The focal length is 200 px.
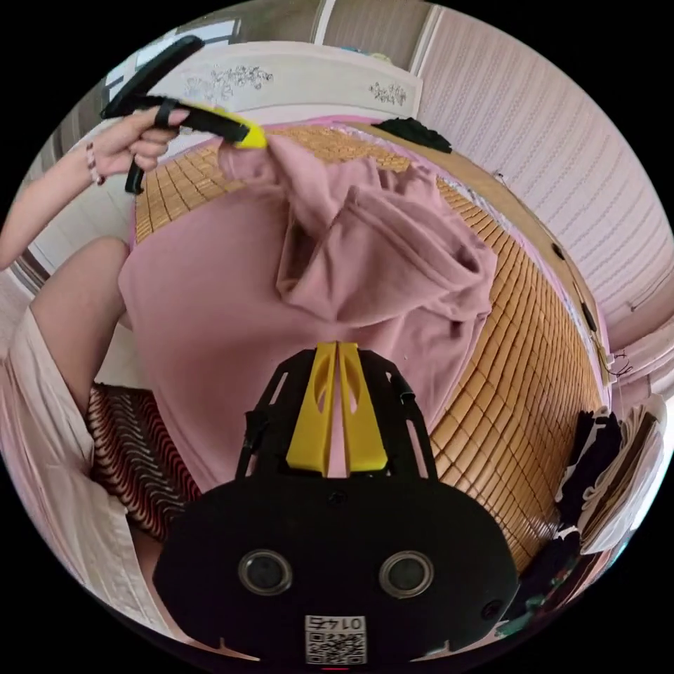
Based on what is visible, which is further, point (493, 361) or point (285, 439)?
point (493, 361)

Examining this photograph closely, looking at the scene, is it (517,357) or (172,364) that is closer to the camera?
(172,364)

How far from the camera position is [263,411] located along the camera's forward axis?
7.4cm

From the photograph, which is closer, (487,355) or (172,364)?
(172,364)

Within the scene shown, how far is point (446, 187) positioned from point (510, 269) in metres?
0.36

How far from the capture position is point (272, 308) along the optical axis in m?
0.20

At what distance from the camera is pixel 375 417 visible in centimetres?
7.2

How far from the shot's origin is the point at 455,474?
18.1cm

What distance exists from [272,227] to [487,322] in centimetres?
36.3

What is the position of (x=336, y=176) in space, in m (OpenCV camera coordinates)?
(-0.007, -0.331, 0.310)

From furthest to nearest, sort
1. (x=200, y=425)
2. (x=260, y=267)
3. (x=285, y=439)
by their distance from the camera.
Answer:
(x=260, y=267), (x=200, y=425), (x=285, y=439)

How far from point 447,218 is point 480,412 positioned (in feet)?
1.25

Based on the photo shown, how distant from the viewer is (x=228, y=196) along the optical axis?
26.7cm

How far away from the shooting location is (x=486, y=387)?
0.23 m

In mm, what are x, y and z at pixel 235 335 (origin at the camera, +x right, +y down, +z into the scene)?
(-107, -8, 186)

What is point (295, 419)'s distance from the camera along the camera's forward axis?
72mm

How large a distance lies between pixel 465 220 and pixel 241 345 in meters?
0.58

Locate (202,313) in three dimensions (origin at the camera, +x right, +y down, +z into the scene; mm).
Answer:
(-154, -34, 188)

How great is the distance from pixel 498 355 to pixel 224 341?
37.4 cm

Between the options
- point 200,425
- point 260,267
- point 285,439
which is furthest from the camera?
point 260,267

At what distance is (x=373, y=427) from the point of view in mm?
68

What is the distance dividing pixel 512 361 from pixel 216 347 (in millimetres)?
418

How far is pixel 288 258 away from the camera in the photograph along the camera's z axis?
21.7 cm
